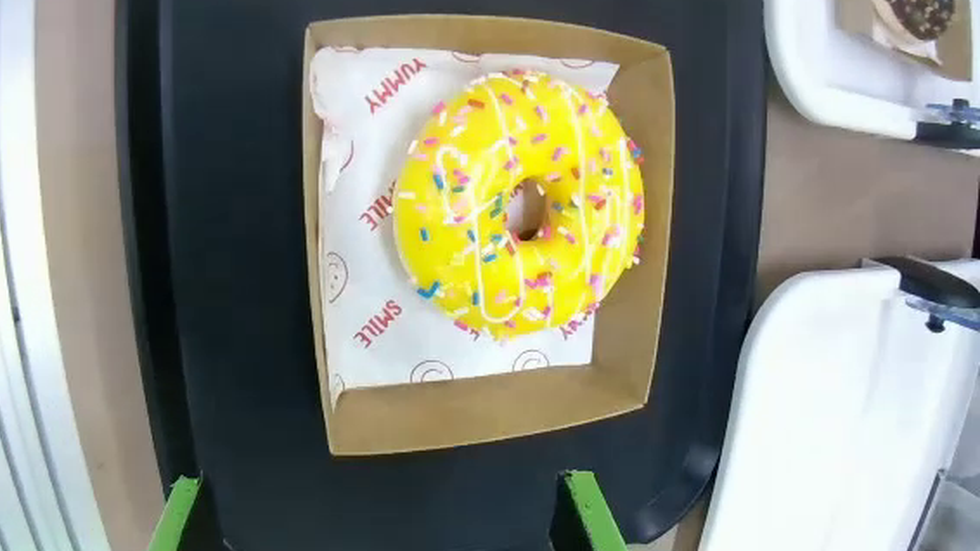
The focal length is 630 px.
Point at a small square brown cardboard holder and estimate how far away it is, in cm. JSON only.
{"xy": [454, 413], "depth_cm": 23.8}
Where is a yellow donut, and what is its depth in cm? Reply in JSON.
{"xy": [516, 127], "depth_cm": 19.4}
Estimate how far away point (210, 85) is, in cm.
20.6
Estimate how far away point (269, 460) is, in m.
0.247
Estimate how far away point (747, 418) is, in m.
0.278
